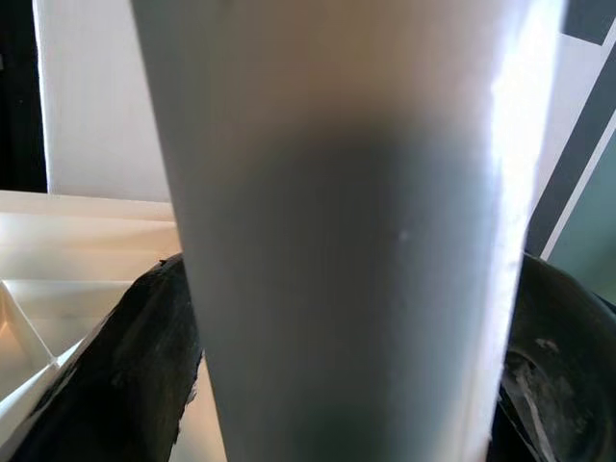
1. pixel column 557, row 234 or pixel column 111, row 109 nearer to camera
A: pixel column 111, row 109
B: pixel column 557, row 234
A
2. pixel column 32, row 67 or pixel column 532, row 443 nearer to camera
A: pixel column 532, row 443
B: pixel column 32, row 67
A
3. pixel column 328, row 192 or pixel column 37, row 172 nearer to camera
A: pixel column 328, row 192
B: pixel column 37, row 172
A
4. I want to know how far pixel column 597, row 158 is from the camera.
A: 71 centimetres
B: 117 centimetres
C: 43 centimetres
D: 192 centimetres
A
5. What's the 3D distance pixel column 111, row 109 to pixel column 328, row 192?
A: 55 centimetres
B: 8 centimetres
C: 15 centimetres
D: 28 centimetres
A
